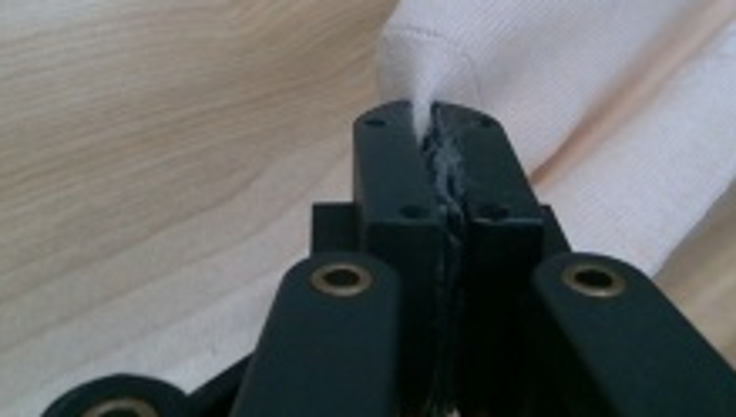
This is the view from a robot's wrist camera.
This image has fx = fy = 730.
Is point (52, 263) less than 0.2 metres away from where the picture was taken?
yes
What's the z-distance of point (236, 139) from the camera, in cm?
~16.4 centimetres
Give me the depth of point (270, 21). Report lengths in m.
~0.184 metres
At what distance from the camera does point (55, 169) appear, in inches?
~5.9 inches
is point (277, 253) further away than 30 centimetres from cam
no
